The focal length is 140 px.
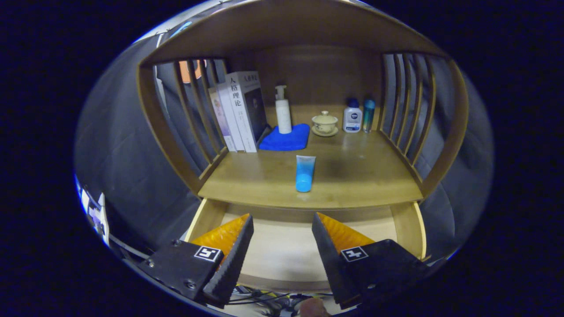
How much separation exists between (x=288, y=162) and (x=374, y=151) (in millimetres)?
255

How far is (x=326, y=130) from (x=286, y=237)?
14.68 inches

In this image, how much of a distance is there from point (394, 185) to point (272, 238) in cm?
32.2

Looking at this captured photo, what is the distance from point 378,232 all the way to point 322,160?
0.925 feet

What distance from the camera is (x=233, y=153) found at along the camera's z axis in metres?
0.43

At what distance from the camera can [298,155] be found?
14.92 inches

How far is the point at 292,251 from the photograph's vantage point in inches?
10.55

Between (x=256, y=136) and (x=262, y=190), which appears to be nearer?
(x=262, y=190)

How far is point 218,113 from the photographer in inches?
13.90

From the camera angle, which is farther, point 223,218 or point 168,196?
point 168,196

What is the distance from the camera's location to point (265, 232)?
0.31 metres

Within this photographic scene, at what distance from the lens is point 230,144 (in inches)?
16.70

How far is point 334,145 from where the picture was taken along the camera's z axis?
16.02 inches

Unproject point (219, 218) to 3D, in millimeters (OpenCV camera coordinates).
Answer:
(-184, 183, 329)

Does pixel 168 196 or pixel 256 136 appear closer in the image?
pixel 256 136

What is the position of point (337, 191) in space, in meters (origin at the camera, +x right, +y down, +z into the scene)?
(0.100, 0.071, 0.259)

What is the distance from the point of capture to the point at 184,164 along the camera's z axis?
0.849 ft
